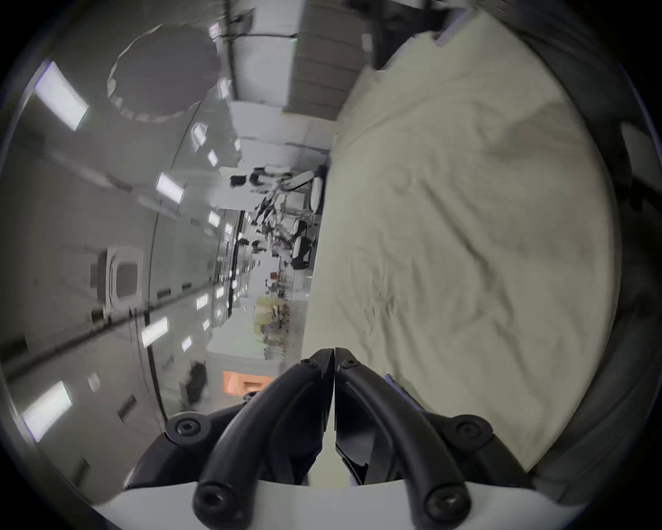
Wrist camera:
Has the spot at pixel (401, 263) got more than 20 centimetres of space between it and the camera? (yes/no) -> yes
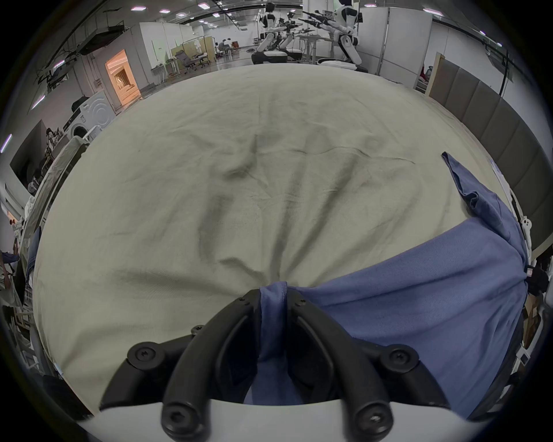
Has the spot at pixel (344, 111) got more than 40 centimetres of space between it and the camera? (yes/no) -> no
